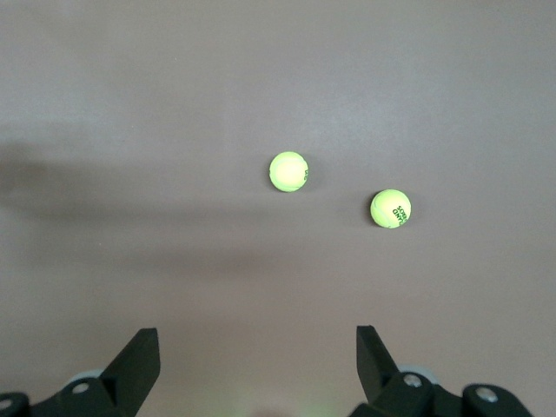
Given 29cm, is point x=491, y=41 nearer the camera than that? Nope.
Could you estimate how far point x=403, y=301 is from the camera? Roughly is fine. Roughly 65cm.
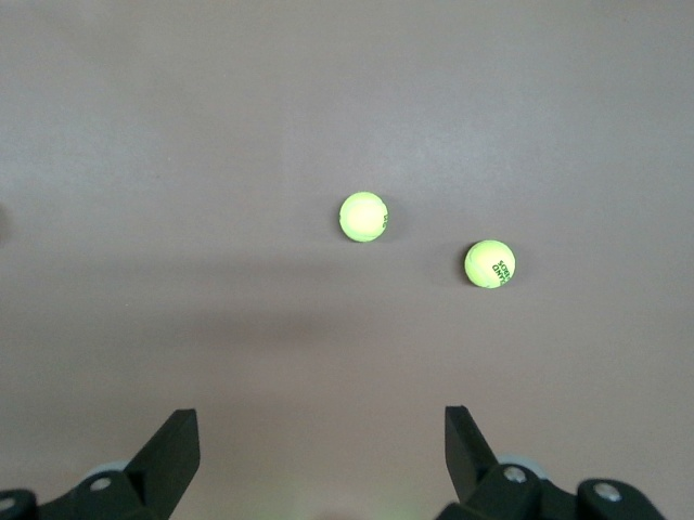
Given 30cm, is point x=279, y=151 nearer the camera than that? Nope.
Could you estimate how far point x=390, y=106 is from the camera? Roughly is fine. Roughly 60cm.
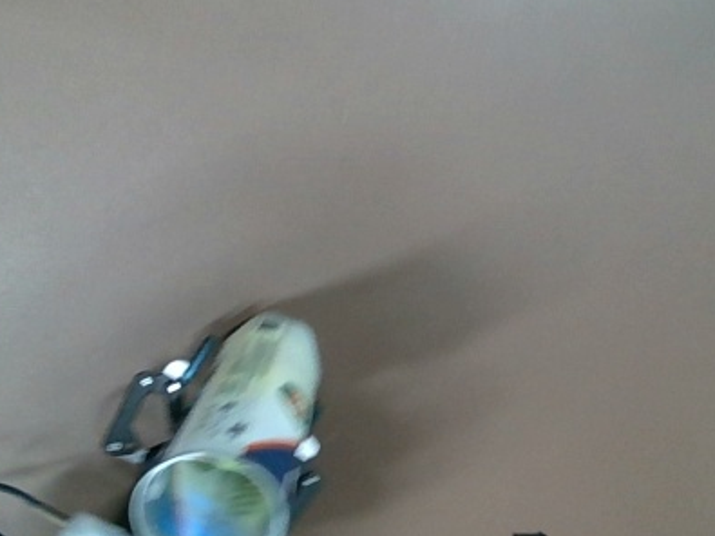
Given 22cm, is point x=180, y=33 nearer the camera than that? Nope.
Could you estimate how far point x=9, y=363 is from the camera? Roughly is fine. Roughly 56cm.
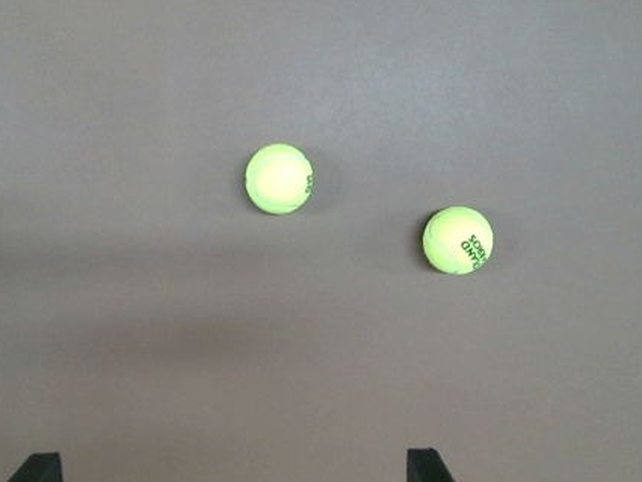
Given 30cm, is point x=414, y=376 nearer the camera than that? Nope.
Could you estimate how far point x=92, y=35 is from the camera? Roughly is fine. Roughly 59cm.
